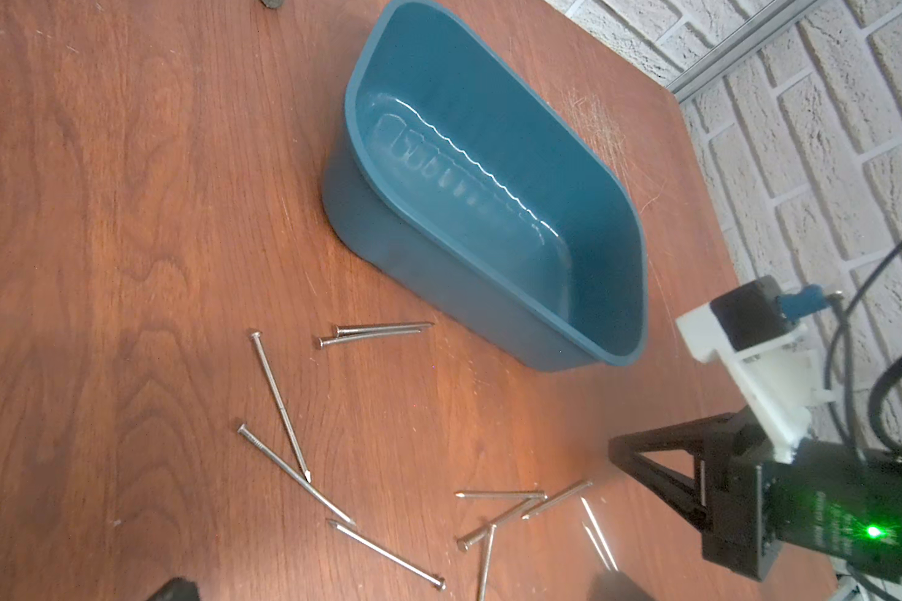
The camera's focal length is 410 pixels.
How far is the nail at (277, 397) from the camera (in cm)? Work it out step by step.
Physical size ≈ 7.5 cm
Edge pixels: (254, 332), (307, 482)
Apparent size = √((307 − 254)² + (482 − 332)²) = 159 px
Depth = focal length × physical size / apparent size = 410 × 7.5 / 159 = 19.3 cm
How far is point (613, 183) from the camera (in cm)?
33.1
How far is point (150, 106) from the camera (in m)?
0.215
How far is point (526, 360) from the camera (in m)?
0.302
